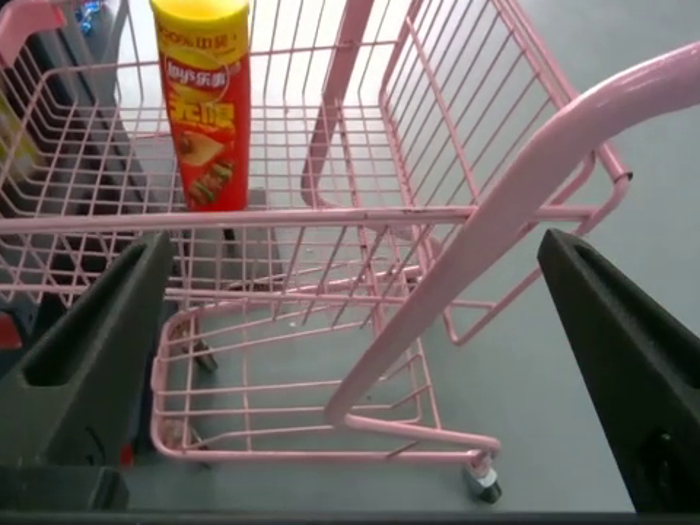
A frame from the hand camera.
Estimate the camera's range to the spot at pixel <188, 145>. Answer in a sentence.
=> In this image, the depth of the spot at pixel <188, 145> is roughly 39.3cm.
Distance from camera to the spot at pixel <569, 384> minus distance to the spot at pixel <283, 468>: what is it? Answer in a sentence.
=> The spot at pixel <569, 384> sits deeper in the scene than the spot at pixel <283, 468>, by 15.5cm.
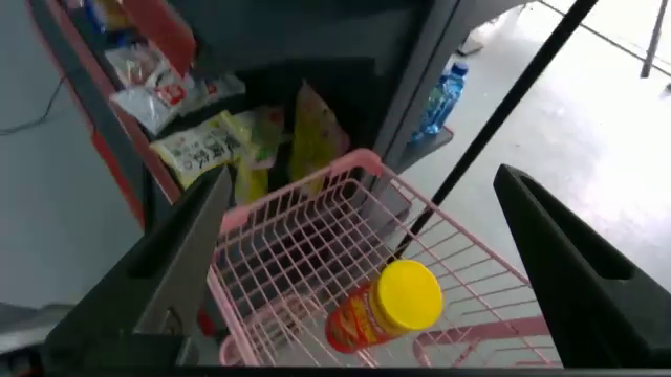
Estimate the camera's range to the spot at pixel <300, 46>. Answer in a sentence.
=> In this image, the depth of the spot at pixel <300, 46> is roughly 35.8cm.
Distance from camera to the spot at pixel <17, 329> minus distance to the spot at pixel <200, 43>: what is it? Answer in a sentence.
=> The spot at pixel <17, 329> sits deeper in the scene than the spot at pixel <200, 43>, by 37.8cm.
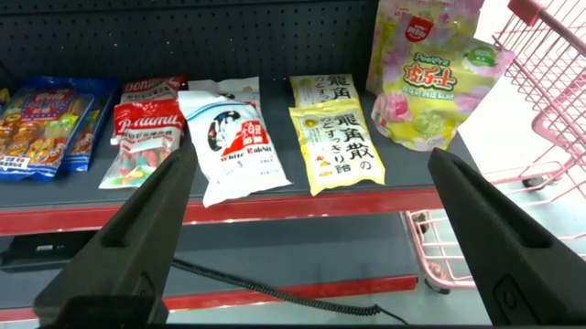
Estimate the camera's range to the yellow bag at <339, 132>. Answer in a sentence.
=> In this image, the depth of the yellow bag at <339, 132> is roughly 50.8cm.
